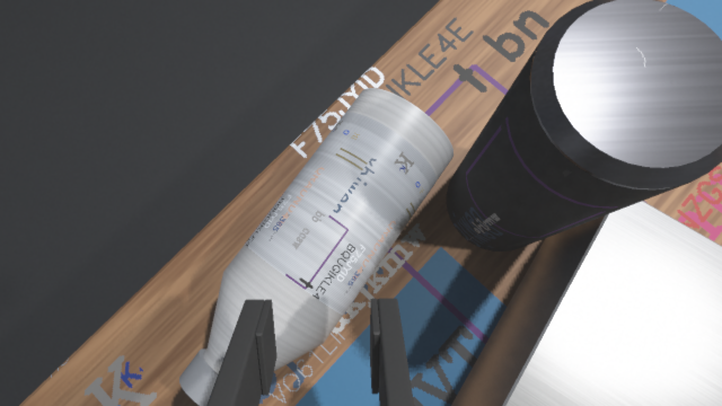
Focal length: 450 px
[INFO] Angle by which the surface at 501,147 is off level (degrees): 90
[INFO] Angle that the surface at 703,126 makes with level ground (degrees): 0
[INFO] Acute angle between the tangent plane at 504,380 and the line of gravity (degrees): 0
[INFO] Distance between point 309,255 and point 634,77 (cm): 12.3
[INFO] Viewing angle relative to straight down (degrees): 13
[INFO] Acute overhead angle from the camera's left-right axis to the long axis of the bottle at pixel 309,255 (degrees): 55
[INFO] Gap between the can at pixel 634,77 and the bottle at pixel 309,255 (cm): 0.5
